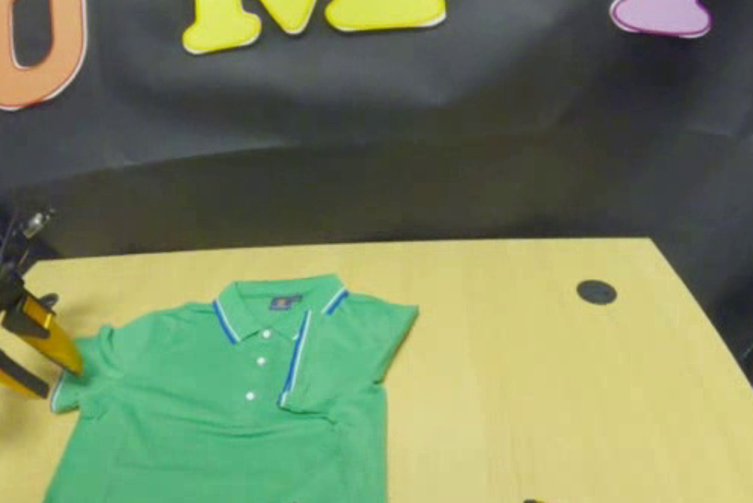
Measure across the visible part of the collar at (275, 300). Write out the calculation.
Actual span: about 17.2 cm
Edge pixels: (217, 317), (341, 282)
Span in pixels = sqrt((341 - 217)^2 + (317 - 282)^2) = 129 px
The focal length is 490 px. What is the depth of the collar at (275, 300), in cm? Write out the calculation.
Distance = focal length * actual span / span in pixels = 490 * 17.2 / 129 = 65.3 cm
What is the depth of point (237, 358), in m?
0.534
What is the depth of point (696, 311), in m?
0.538
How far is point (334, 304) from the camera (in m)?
0.607
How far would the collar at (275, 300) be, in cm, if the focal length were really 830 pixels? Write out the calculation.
Distance = focal length * actual span / span in pixels = 830 * 17.2 / 129 = 110.7 cm
